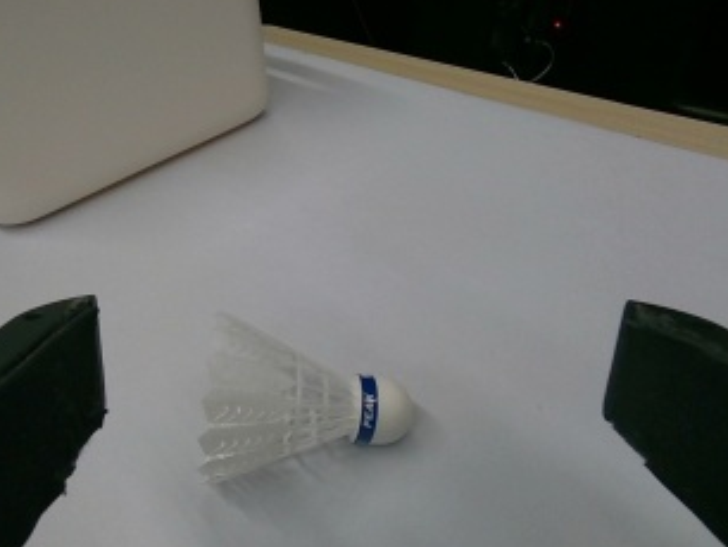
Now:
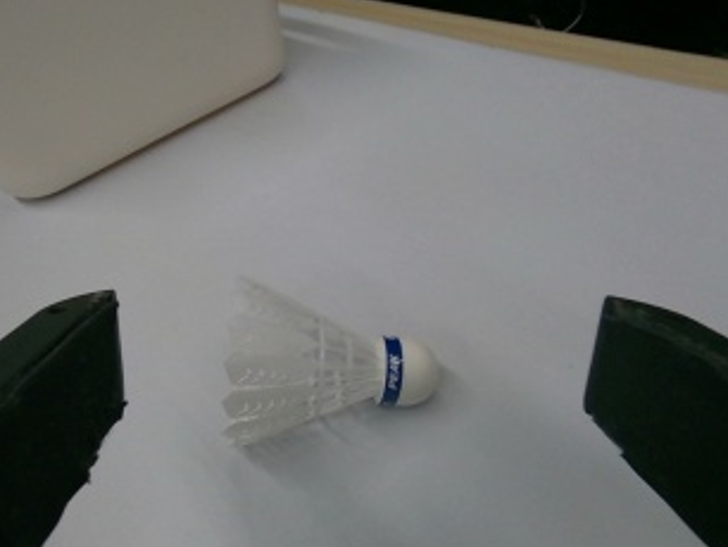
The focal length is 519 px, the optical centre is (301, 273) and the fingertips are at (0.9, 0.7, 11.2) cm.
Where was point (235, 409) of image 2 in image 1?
[210, 447]
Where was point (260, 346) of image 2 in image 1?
[238, 383]
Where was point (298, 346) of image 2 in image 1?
[276, 383]
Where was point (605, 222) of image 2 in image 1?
[582, 264]
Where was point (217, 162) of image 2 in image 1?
[198, 196]
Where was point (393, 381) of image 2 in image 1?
[368, 420]
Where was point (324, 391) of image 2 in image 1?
[300, 428]
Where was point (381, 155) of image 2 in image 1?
[360, 195]
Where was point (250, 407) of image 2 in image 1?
[226, 445]
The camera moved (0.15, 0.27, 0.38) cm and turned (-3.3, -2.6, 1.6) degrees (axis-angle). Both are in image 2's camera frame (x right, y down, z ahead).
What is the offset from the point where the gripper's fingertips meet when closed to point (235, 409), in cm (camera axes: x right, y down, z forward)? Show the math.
Match in image 1: (210, 447)
Lens distortion: small
Without the rotation = (210, 447) rotated by (3.3, 2.6, -1.6) degrees = (240, 415)
Shift in y = 415 - 409 = 6 px, too small to triangulate
Depth by eye: about 17.1 cm
Right of the camera = (x - centre x) * depth / focal length = (235 - 301) * 17.1 / 519 = -2.2 cm
Down from the camera = (y - centre y) * depth / focal length = (409 - 273) * 17.1 / 519 = 4.5 cm
From the fingertips = (right, down, depth) - fingertips = (-2.2, 4.5, 17.1) - (0.9, 0.7, 11.2) = (-3.1, 3.8, 5.9) cm
Would the fingertips close on that exact spot? no
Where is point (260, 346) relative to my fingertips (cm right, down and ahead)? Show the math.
Match in image 1: (238, 383)
Lens distortion: small
Without the rotation = (238, 383) rotated by (3.3, 2.6, -1.6) degrees = (265, 353)
Shift in y = 353 - 346 = 7 px, too small to triangulate
Depth by eye: about 17.7 cm
Right of the camera = (x - centre x) * depth / focal length = (260 - 301) * 17.7 / 519 = -1.4 cm
Down from the camera = (y - centre y) * depth / focal length = (346 - 273) * 17.7 / 519 = 2.5 cm
From the fingertips = (right, down, depth) - fingertips = (-1.4, 2.5, 17.7) - (0.9, 0.7, 11.2) = (-2.3, 1.8, 6.5) cm
Would the fingertips close on that exact spot? no
